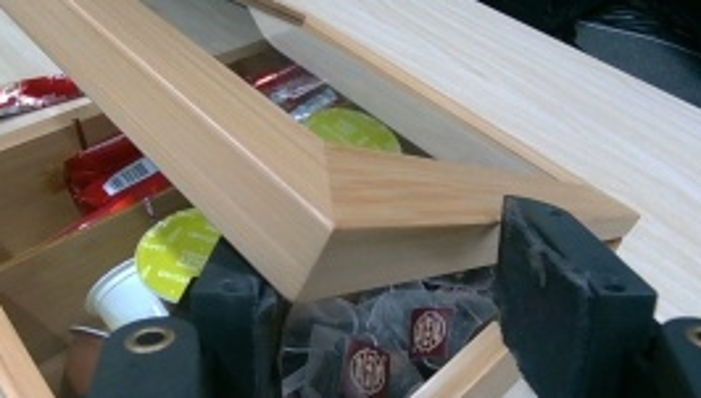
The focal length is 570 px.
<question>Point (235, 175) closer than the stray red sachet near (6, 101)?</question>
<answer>Yes.</answer>
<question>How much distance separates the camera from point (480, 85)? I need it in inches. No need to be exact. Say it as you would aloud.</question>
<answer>Nineteen inches.</answer>
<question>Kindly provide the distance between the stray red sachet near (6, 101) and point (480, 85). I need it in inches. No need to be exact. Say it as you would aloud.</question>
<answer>Fourteen inches.</answer>
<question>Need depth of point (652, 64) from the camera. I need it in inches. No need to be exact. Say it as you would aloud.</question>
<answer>Seventy-three inches.</answer>
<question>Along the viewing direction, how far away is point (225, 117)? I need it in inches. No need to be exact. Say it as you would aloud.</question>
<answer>Three inches.</answer>
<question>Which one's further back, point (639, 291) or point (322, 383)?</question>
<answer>Point (322, 383).</answer>
